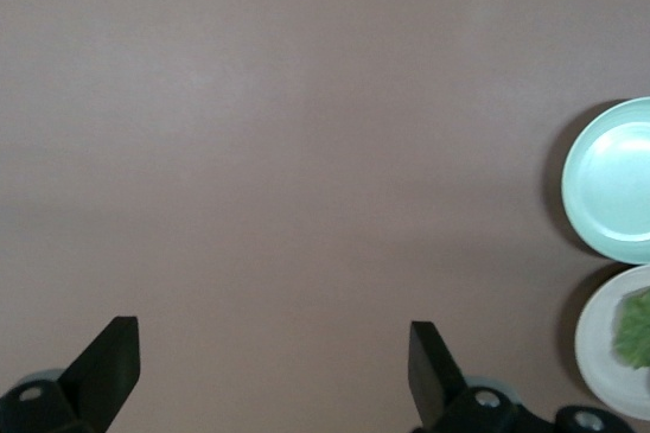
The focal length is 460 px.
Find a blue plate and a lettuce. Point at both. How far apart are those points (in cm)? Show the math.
Blue plate: at (620, 183), depth ≈ 55.4 cm
Lettuce: at (647, 342), depth ≈ 56.5 cm
Difference in the image plane ≈ 20.2 cm
Depth difference = 56.5 - 55.4 = 1.1 cm
Distance = √(difference in the image plane² + depth difference²) = √(20.2² + 1.1²) = 20.2 cm
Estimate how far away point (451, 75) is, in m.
0.561
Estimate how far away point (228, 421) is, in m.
0.623
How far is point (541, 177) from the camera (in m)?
0.566
